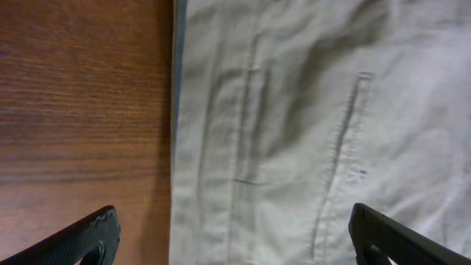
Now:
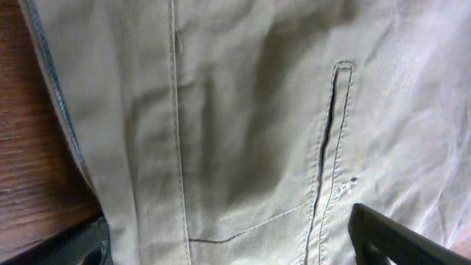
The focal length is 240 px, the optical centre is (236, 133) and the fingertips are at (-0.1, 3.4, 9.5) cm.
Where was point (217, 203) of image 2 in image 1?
[259, 155]
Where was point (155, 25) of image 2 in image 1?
[245, 29]
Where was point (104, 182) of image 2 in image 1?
[184, 121]
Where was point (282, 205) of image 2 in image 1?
[304, 172]
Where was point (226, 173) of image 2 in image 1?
[270, 135]
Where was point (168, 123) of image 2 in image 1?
[238, 93]
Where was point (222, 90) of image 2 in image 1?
[276, 78]
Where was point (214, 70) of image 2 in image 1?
[274, 64]
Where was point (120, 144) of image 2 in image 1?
[204, 102]
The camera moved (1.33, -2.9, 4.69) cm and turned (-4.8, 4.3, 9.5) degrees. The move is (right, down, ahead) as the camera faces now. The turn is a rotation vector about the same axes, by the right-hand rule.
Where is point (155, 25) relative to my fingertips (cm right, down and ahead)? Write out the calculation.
In image 1: (245, 29)
Lens distortion: small
Corrected for the turn = (245, 29) rotated by (4.8, -4.3, -9.5) degrees = (207, 5)
Parallax in x = 207 - 155 = 52 px
Pixels from centre = 207 - 236 = -29 px
Depth = (focal length * move right - pixels from centre * move ahead) / parallax = (240 * 1.33 - (-29) * 4.69) / 52 = (319.2 - (-136.01)) / 52 = 455.21 / 52 = 8.8 cm
Right of the camera = (x - centre x) * depth / focal length = (155 - 236) * 8.8 / 240 = -3.0 cm
Down from the camera = (y - centre y) * depth / focal length = (25 - 133) * 8.8 / 240 = -4.0 cm
From the fingertips = (right, down, depth) - fingertips = (-3.0, -4.0, 8.8) - (-0.1, 3.4, 9.5) = (-2.9, -7.4, -0.7) cm
Is that point where the fingertips would close? no
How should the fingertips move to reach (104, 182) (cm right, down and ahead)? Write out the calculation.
In image 1: (184, 121)
Lens distortion: small
Corrected for the turn = (184, 121) rotated by (4.8, -4.3, -9.5) degrees = (161, 111)
Parallax in y = 111 - 182 = -71 px
Pixels from centre = 111 - 133 = -22 px
Depth = (focal length * move down - pixels from centre * move ahead) / parallax = (240 * (-2.9) - (-22) * 4.69) / (-71) = (-696 - (-103.18)) / (-71) = -592.82 / (-71) = 8.3 cm
Right of the camera = (x - centre x) * depth / focal length = (104 - 236) * 8.3 / 240 = -4.6 cm
Down from the camera = (y - centre y) * depth / focal length = (182 - 133) * 8.3 / 240 = 1.7 cm
From the fingertips = (right, down, depth) - fingertips = (-4.6, 1.7, 8.3) - (-0.1, 3.4, 9.5) = (-4.5, -1.7, -1.2) cm
Is that point where the fingertips would close? no
